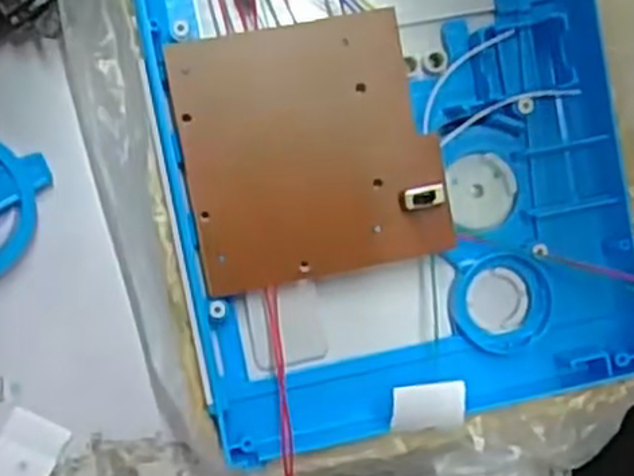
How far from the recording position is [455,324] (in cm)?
28.3

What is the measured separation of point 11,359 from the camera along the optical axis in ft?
0.974

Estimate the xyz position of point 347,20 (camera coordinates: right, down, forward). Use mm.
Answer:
(9, -63, 263)

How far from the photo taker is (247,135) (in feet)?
0.861

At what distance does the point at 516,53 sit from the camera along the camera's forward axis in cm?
28.1

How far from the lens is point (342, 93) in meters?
0.264

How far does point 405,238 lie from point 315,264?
1.09 inches

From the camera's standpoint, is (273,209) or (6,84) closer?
(273,209)

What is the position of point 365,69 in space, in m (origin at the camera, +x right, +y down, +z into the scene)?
(0.014, -0.049, 0.263)

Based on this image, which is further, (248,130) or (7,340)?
(7,340)

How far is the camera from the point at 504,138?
0.926 feet

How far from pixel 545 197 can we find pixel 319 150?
0.074m

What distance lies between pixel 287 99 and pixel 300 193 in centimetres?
2.8

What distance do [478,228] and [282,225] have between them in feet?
0.208

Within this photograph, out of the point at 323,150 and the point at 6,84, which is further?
the point at 6,84

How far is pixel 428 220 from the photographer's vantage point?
267 millimetres

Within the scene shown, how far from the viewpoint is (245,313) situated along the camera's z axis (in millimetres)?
273

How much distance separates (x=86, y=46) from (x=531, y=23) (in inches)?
5.24

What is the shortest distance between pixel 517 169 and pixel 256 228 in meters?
0.084

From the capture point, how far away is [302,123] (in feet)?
0.867

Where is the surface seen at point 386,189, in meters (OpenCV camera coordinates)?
(0.020, -0.014, 0.266)
